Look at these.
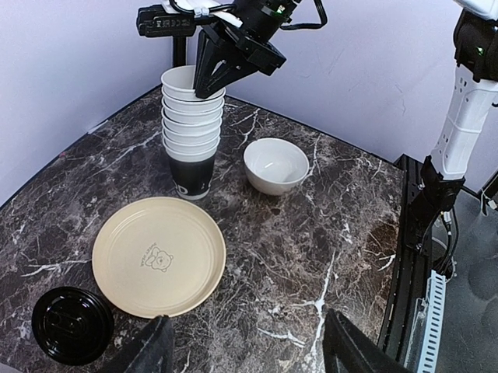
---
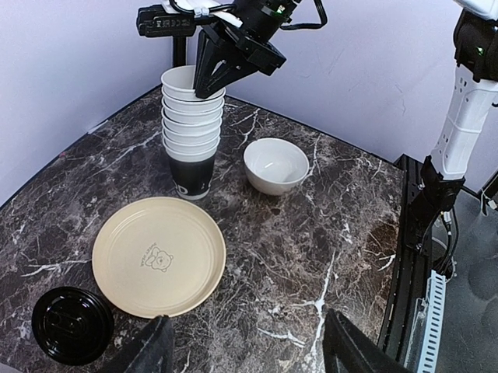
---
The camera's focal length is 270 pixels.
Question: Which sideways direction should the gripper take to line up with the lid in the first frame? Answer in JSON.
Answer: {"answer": "left"}

